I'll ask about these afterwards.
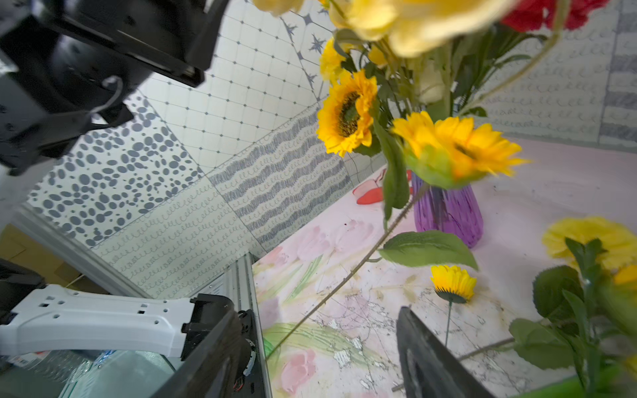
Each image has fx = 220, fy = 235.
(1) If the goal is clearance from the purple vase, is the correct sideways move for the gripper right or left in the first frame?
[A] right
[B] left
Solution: B
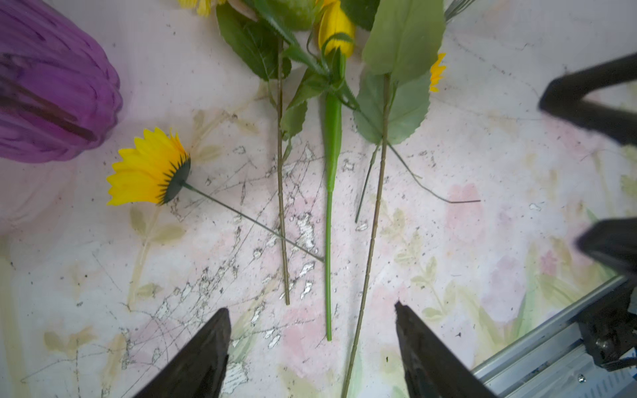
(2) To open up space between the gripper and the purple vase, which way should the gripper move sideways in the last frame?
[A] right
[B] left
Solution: A
